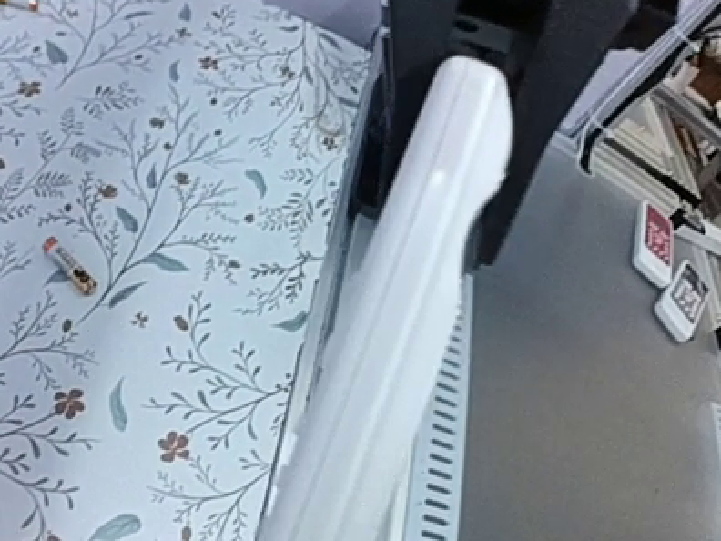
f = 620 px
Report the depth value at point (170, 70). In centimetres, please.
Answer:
49 cm, roughly.
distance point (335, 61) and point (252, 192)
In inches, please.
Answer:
Somewhere around 9 in.
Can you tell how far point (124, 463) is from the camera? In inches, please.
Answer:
About 12 in.
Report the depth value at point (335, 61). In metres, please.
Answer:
The camera is 0.61 m from point (335, 61).
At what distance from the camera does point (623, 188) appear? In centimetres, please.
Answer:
76 cm, roughly.
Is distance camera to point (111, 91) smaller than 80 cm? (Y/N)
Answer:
Y.
